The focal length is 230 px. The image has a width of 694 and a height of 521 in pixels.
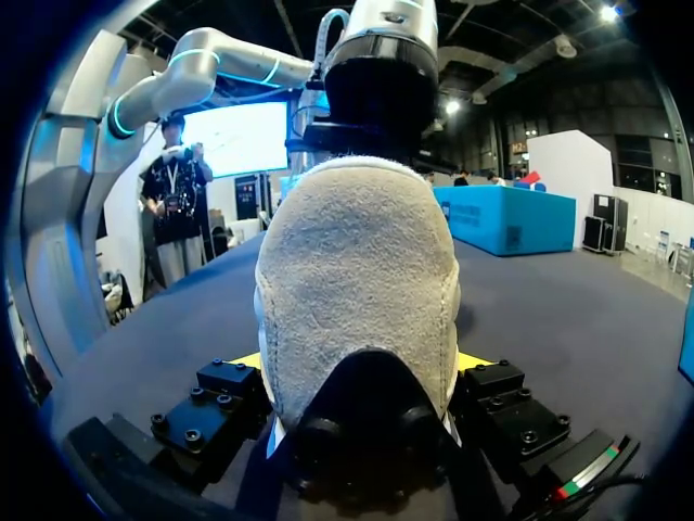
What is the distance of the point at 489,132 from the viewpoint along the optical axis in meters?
4.983

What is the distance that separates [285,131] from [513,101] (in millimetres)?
6266

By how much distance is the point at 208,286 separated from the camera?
1.041ft

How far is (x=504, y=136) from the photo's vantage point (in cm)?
482.6

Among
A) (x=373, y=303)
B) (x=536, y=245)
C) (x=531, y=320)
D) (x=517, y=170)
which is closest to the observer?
(x=373, y=303)

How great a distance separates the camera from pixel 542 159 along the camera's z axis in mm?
3591

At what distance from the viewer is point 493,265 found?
13.77 inches

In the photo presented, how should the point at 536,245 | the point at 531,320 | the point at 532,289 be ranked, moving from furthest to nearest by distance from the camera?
the point at 536,245 → the point at 532,289 → the point at 531,320

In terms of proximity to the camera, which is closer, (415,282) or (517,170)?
(415,282)

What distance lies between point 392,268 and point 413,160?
0.430 ft

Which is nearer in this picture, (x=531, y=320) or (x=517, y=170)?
(x=531, y=320)

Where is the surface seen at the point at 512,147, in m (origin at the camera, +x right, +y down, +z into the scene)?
(4.116, -3.284, 4.621)

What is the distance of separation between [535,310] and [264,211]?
14.256 ft

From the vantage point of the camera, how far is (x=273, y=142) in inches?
63.76

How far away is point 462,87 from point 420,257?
7.029 m

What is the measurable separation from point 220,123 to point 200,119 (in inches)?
10.12

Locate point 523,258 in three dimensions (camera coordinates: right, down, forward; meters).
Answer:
(0.325, -0.016, 0.379)

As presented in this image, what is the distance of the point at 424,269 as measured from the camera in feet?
0.208

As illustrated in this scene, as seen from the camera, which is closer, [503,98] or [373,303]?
[373,303]

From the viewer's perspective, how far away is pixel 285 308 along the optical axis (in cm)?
6.1

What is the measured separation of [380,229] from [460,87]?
7053 mm

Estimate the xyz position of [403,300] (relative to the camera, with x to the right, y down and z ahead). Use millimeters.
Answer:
(11, 9, 60)

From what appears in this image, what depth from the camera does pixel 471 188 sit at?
471 mm
